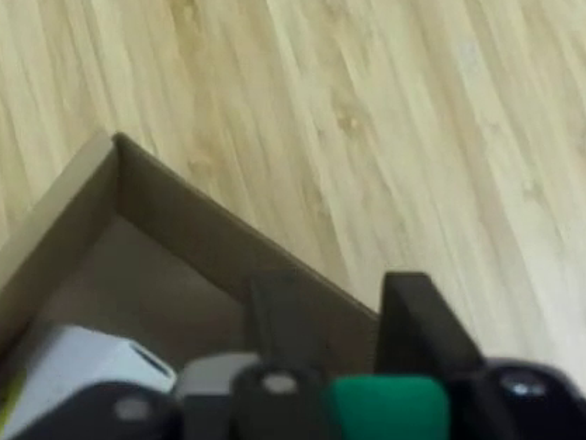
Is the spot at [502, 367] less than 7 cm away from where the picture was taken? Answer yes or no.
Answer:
No.
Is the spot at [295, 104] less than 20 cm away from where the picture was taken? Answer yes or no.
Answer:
No.
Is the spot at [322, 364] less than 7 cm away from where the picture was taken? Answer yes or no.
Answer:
No.
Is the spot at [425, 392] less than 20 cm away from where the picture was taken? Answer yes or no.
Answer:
Yes.
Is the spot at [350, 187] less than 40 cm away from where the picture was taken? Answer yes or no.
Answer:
Yes.
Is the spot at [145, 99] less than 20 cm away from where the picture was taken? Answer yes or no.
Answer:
No.
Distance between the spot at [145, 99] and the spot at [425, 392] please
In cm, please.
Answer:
~19.0 cm.
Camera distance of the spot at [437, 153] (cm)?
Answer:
~32.1 cm.
